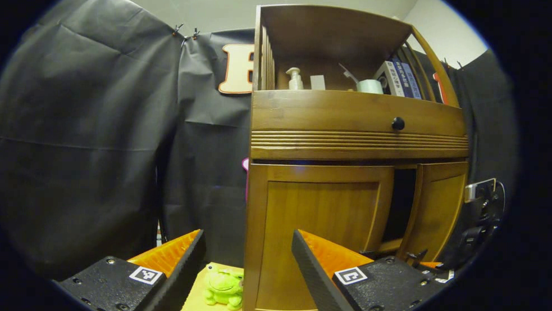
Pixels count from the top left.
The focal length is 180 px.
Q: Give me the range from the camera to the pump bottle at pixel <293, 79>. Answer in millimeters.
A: 519
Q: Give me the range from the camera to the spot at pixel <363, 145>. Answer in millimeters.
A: 290
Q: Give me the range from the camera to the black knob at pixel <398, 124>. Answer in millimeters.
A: 264
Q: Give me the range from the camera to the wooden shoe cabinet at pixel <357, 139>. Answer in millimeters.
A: 293
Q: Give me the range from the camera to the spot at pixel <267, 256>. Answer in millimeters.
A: 306
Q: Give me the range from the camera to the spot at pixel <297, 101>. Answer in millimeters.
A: 304
